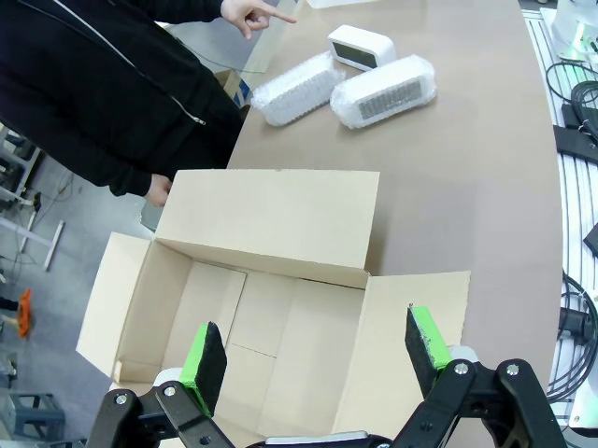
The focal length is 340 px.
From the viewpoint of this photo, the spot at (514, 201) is 41.6cm away.
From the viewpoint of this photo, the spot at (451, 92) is 51.9cm away.
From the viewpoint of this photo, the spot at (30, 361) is 224.8cm away.
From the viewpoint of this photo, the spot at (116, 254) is 53.4cm away.
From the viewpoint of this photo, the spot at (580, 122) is 51.3cm away.
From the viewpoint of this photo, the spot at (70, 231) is 259.8cm away.
